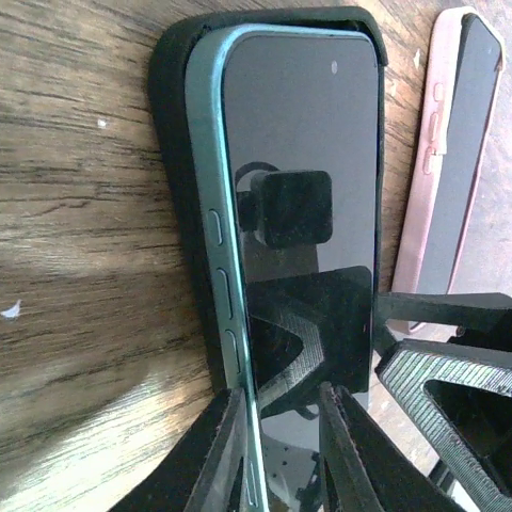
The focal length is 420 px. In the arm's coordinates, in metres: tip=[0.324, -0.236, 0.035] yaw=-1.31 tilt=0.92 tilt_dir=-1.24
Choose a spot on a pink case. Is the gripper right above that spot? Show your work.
Pink case: pixel (445, 40)
Going straight down, the gripper lands at: (248, 393)
Error right in the picture: about 0.134 m
Error up in the picture: about 0.087 m
Picture right, in the arm's axes = (cos(yaw), sin(yaw)) = (cos(-1.31), sin(-1.31)) = (0.258, -0.966)
Picture up, in the arm's axes = (-sin(yaw), cos(yaw)) = (0.966, 0.258)
Move = error right * picture right + error up * picture up = 0.134 * (0.258, -0.966) + 0.087 * (0.966, 0.258) = (0.119, -0.107) m
Target = tip + move = (0.324, -0.236) + (0.119, -0.107) = (0.443, -0.343) m
Length of the move = sqrt(0.119^2 + (-0.107)^2) = 0.160 m
Lined up (within 0.02 m)? 0.160 >= 0.02, so no
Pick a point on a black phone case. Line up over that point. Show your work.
Black phone case: pixel (180, 37)
Going straight down, the gripper lands at: (248, 393)
Error right in the picture: about -0.003 m
Error up in the picture: about 0.077 m
Picture right, in the arm's axes = (cos(yaw), sin(yaw)) = (cos(-1.31), sin(-1.31)) = (0.258, -0.966)
Picture up, in the arm's axes = (-sin(yaw), cos(yaw)) = (0.966, 0.258)
Move = error right * picture right + error up * picture up = -0.003 * (0.258, -0.966) + 0.077 * (0.966, 0.258) = (0.074, 0.023) m
Target = tip + move = (0.324, -0.236) + (0.074, 0.023) = (0.398, -0.213) m
Length of the move = sqrt(0.074^2 + 0.023^2) = 0.077 m
Lined up already (within 0.02 m)? 0.077 >= 0.02, so no
